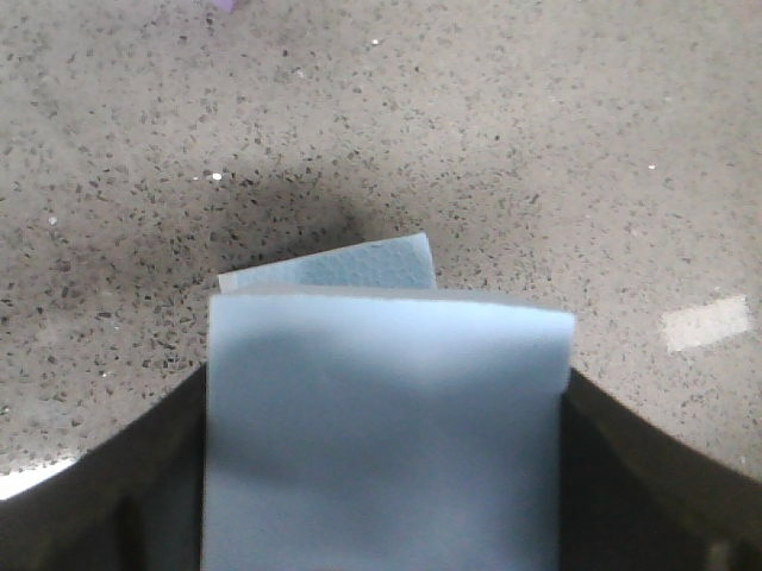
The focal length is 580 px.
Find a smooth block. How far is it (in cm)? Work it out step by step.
Position in the image: (385, 419)
Edges: (209, 426), (558, 438)
Size in the image = √((558 − 209)² + (438 − 426)²) = 349 px
Actual size ≈ 5.8 cm
Distance = focal length × actual size / size in the image = 580 × 5.8 / 349 = 9.6 cm
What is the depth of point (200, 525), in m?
0.094
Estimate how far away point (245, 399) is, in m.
0.094
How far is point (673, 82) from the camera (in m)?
0.291
